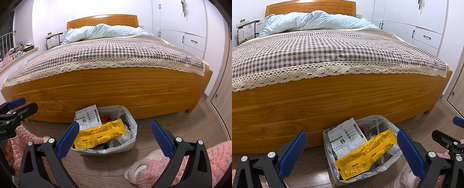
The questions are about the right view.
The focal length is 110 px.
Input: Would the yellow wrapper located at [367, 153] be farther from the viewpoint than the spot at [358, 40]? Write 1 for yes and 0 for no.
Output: 0
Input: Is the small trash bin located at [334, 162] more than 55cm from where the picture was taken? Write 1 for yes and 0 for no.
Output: 0
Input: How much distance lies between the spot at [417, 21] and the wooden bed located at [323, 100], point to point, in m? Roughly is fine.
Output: 1.65m
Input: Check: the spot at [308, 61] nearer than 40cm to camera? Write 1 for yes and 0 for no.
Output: 1
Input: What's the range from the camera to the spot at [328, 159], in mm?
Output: 331mm
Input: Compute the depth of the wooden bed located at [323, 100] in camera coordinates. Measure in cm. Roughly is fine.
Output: 31cm
